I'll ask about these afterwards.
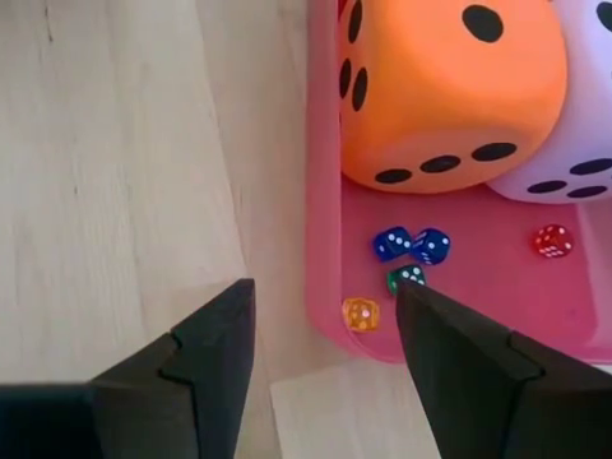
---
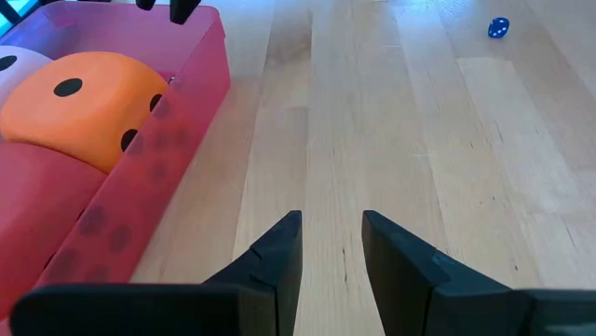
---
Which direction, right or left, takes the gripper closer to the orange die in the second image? left
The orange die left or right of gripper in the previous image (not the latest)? right
